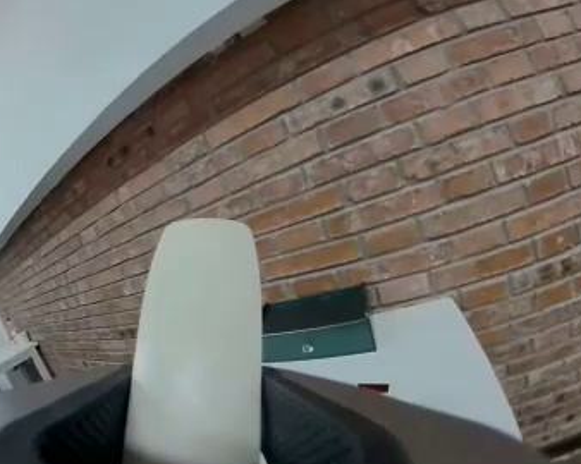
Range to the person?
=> no person in this image
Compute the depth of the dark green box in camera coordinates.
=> 49.3 cm
